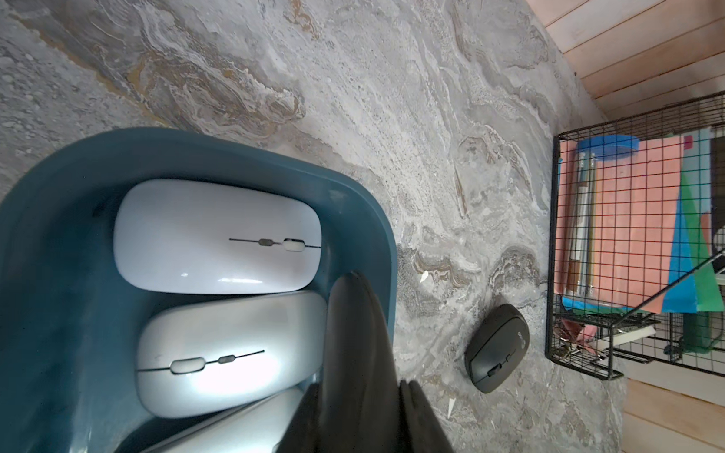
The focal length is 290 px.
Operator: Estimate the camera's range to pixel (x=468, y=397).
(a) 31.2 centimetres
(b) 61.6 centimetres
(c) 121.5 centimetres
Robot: (a) 31.2 centimetres
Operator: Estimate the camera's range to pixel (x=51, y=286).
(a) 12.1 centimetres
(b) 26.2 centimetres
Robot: (a) 12.1 centimetres
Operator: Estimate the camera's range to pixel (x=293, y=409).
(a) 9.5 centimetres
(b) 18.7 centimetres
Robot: (b) 18.7 centimetres
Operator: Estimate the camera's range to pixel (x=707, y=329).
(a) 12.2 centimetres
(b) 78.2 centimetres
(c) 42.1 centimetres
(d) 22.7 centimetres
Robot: (c) 42.1 centimetres
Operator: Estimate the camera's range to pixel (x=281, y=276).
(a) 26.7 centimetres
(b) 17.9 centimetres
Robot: (b) 17.9 centimetres
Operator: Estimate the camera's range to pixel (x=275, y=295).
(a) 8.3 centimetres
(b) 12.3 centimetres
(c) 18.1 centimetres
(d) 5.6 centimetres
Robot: (c) 18.1 centimetres
